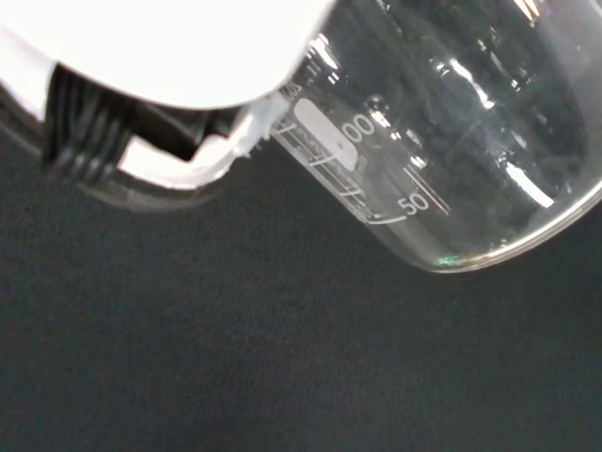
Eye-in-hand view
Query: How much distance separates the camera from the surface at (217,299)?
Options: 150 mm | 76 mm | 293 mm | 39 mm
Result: 293 mm
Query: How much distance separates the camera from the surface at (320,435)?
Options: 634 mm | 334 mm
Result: 334 mm
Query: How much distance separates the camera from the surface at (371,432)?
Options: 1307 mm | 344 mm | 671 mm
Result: 344 mm
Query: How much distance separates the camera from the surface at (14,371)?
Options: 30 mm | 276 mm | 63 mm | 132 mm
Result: 276 mm
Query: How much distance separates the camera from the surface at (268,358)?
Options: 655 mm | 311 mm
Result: 311 mm
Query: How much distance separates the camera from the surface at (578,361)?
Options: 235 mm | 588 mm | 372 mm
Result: 372 mm
